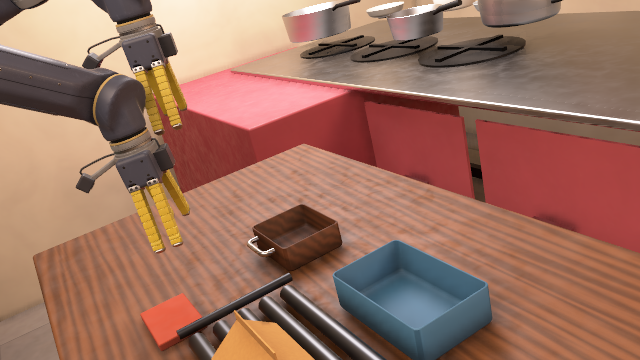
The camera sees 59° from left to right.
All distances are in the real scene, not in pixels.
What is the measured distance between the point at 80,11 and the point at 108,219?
1.061 meters

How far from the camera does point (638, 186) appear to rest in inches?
48.99

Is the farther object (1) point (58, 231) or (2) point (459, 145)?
(1) point (58, 231)

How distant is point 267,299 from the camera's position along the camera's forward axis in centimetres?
88.7

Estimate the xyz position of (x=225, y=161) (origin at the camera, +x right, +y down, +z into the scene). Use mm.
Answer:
(-375, -73, 2233)

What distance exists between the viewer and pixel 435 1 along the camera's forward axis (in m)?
2.572

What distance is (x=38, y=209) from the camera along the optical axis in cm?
280.4

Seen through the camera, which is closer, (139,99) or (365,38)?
(139,99)

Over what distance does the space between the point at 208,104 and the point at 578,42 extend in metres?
1.436

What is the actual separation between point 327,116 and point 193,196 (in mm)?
717

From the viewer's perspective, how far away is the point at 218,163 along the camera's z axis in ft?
7.636

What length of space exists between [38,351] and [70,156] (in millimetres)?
940

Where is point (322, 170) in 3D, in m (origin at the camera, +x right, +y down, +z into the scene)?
(0.006, -0.024, 1.427)

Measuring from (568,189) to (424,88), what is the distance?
0.546 metres

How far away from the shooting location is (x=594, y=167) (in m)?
1.323

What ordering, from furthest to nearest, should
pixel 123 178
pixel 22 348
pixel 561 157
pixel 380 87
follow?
pixel 22 348 → pixel 380 87 → pixel 561 157 → pixel 123 178

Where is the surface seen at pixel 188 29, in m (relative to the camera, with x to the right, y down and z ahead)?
(-0.700, -0.802, 2.994)

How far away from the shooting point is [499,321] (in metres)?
0.759

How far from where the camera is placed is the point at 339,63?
7.978 feet

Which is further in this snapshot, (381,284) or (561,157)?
(561,157)

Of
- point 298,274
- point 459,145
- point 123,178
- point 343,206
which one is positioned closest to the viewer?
point 123,178

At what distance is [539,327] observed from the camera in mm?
731

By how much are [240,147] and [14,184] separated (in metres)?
1.399
